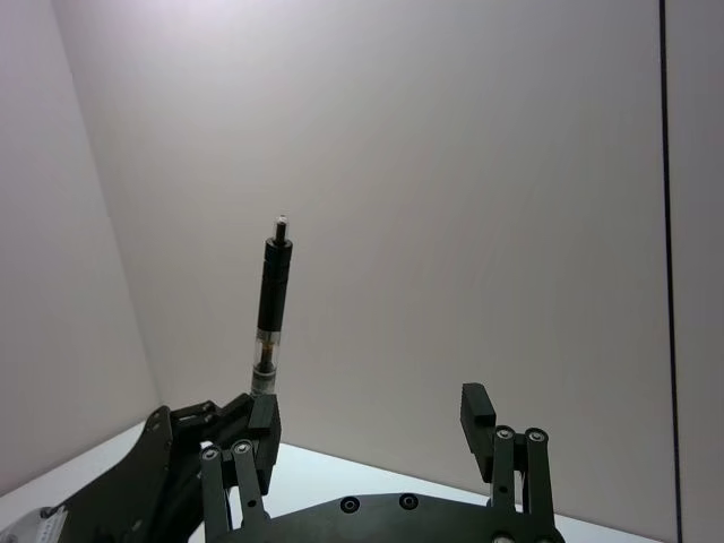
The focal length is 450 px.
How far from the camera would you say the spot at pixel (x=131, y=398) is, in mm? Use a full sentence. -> In camera coordinates, the spot at pixel (x=131, y=398) has a depth of 969 millimeters.
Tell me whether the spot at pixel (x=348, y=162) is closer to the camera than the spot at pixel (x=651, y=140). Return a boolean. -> False
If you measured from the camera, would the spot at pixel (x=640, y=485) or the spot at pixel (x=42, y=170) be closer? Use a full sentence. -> Between the spot at pixel (x=640, y=485) and the spot at pixel (x=42, y=170), the one that comes first in depth is the spot at pixel (x=640, y=485).
